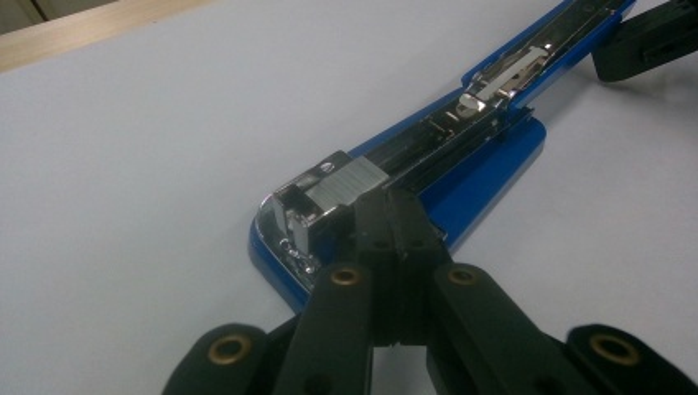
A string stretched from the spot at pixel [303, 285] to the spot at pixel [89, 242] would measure 4 inches.
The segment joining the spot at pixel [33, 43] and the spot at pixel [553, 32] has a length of 13 inches.
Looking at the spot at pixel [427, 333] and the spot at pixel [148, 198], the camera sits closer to the spot at pixel [427, 333].
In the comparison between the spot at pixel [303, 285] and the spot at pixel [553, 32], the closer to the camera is the spot at pixel [303, 285].
